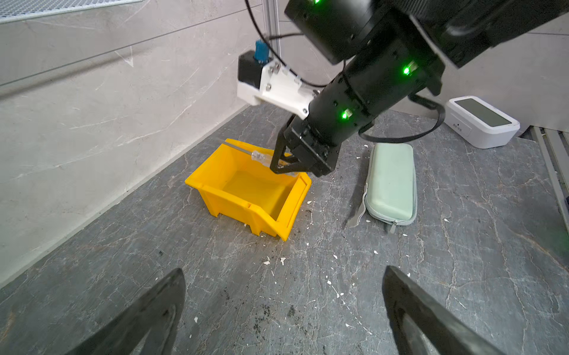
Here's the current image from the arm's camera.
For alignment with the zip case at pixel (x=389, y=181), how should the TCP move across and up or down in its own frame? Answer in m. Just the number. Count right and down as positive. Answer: (0.191, 0.088)
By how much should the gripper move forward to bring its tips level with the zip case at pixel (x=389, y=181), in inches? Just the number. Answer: 9.9
